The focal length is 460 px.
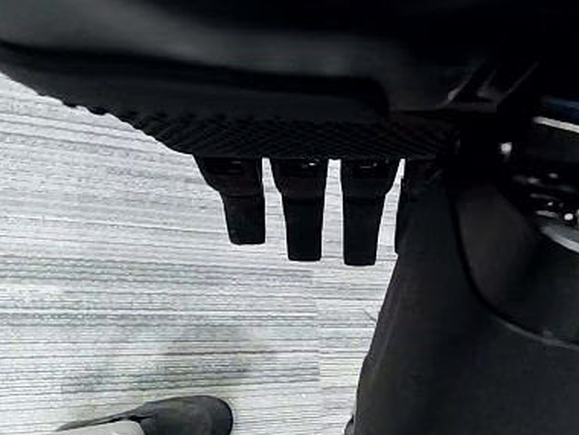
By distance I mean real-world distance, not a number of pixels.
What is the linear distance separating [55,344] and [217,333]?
0.539ft

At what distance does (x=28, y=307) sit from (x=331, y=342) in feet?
1.11

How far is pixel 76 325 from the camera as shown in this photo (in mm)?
528

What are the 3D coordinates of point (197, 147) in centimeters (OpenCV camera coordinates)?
(-1.6, -1.2, 8.3)

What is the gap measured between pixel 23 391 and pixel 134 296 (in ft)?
0.45

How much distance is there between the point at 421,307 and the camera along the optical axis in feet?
0.18

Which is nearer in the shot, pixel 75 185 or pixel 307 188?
pixel 307 188

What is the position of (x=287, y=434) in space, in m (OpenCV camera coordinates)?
(-0.002, 0.256, 0.537)

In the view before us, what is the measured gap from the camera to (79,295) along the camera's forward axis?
21.13 inches

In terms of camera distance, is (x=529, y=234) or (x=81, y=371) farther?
(x=81, y=371)

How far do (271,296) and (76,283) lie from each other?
21.5 centimetres

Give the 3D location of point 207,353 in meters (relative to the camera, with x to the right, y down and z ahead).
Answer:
(-0.093, 0.158, 0.545)

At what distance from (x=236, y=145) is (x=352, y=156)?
2.0cm

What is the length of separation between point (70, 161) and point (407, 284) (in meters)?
0.58

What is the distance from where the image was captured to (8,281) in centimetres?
52.7

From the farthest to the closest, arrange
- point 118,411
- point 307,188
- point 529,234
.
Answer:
point 118,411, point 307,188, point 529,234

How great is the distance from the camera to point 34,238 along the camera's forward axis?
1.782 ft

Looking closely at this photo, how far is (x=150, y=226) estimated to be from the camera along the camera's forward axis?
22.51 inches

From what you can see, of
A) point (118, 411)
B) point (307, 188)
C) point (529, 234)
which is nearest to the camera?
point (529, 234)

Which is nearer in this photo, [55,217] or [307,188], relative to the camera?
[307,188]

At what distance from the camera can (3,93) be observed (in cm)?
57.9

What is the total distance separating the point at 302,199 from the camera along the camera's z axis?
16.2 cm

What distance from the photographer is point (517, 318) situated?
4.6cm
